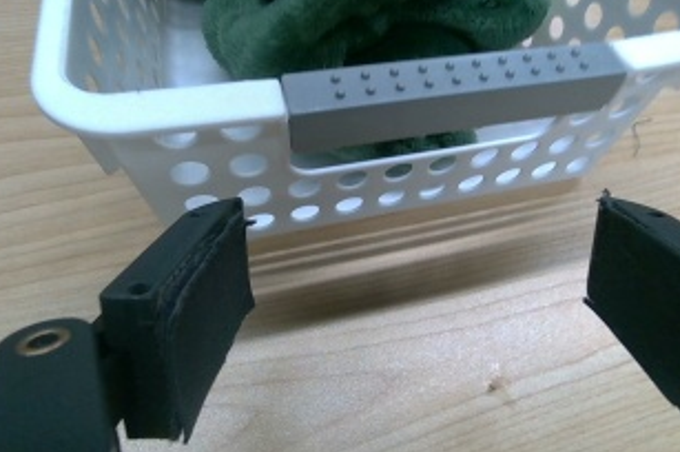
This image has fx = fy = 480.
**Question:** The grey handle at (455,94): how wide?
**Answer:** Something like 0.6 in.

**Question:** Depth to the grey handle at (455,94), please.
**Answer:** The grey handle at (455,94) sits about 4.0 in away.

